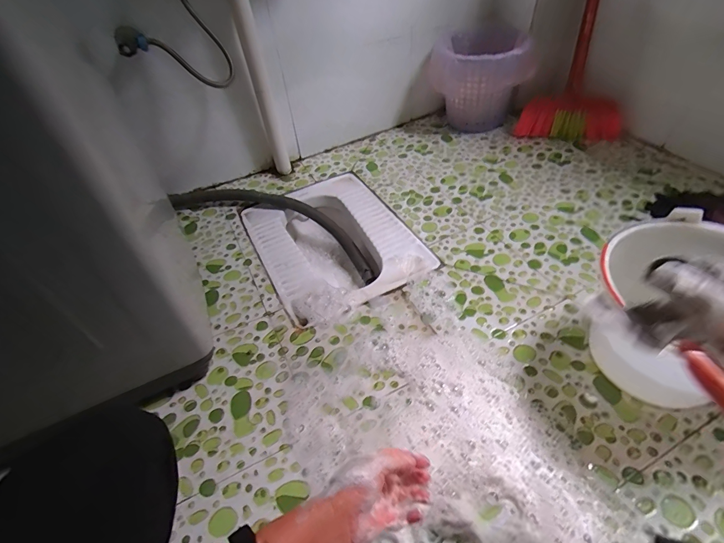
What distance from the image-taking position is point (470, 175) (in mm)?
1134

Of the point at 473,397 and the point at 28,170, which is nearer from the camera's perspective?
the point at 28,170

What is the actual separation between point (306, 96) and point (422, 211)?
0.55 meters

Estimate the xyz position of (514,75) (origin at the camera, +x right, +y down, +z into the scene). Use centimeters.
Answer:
(47.6, -61.5, 116.2)

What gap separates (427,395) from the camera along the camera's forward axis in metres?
0.68

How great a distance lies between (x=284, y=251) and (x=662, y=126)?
118.2cm

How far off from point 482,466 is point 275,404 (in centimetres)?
37.1

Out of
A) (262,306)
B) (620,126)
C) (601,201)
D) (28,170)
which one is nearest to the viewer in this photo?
(28,170)

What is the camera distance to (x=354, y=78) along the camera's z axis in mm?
1263

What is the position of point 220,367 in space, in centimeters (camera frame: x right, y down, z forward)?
(-28.5, 19.4, 75.0)

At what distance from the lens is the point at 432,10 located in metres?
1.22

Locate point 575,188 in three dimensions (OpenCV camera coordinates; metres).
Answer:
(0.600, -0.233, 1.044)

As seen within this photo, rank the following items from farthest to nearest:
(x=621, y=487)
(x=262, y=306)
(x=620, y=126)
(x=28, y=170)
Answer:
(x=620, y=126) → (x=262, y=306) → (x=621, y=487) → (x=28, y=170)

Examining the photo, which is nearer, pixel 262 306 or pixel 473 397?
pixel 473 397

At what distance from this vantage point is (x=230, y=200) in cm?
113.3

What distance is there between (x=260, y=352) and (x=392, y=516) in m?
0.44

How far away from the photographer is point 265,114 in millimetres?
1156

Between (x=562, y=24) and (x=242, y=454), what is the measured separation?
1511 mm

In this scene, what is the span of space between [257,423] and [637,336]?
593 millimetres

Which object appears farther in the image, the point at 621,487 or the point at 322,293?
the point at 322,293

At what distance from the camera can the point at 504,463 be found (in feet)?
1.92

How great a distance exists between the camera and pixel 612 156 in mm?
1118

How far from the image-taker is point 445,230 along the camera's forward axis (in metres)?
0.99
